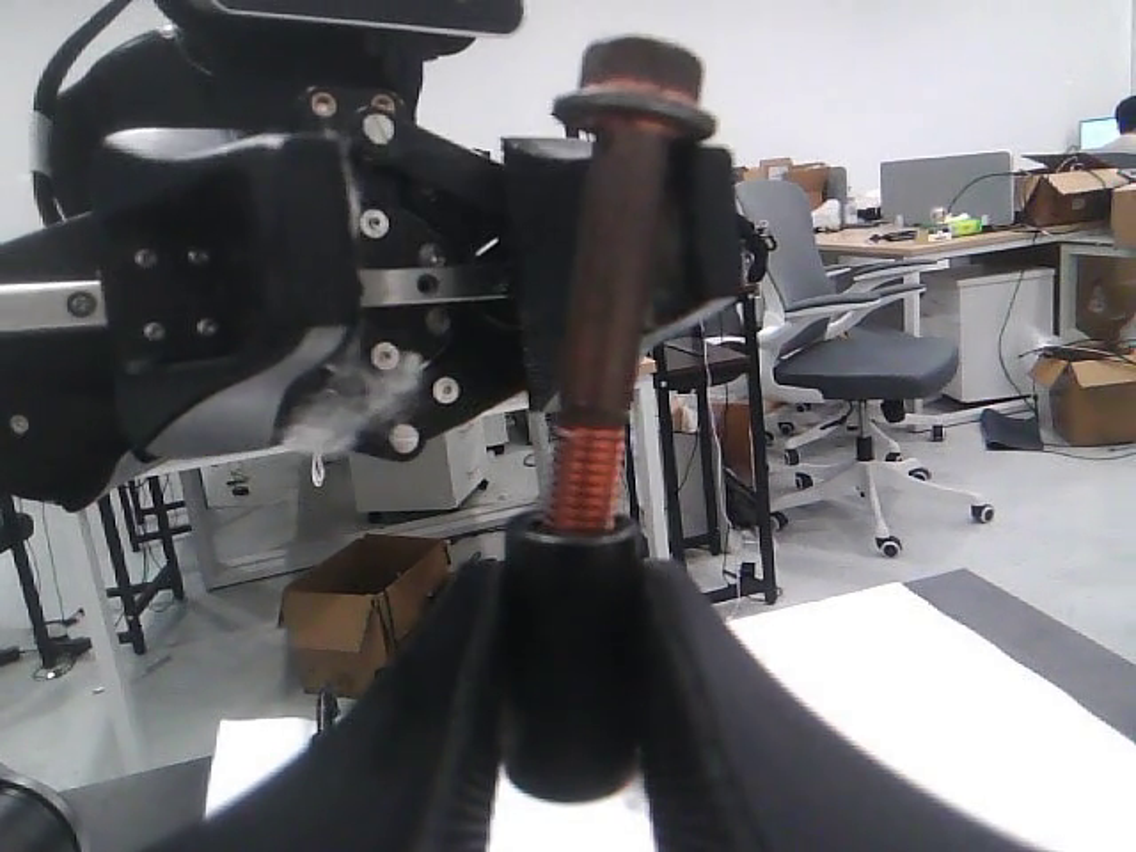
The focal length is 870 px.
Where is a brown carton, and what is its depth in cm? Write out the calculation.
Position in the image: (366, 604)
Edge pixels: (295, 672), (415, 538)
Apparent size = sqrt((415 - 295)**2 + (672 - 538)**2) = 180 px
True size ~ 43.8 cm
Distance from the camera = focal length * true size / apparent size = 870 * 43.8 / 180 = 211.7 cm
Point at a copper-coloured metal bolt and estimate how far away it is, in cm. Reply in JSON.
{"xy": [611, 300], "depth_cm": 10.2}
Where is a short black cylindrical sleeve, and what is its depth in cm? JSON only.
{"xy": [570, 657], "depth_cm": 10.5}
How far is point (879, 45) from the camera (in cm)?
435.1
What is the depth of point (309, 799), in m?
0.07
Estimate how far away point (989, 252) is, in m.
3.39
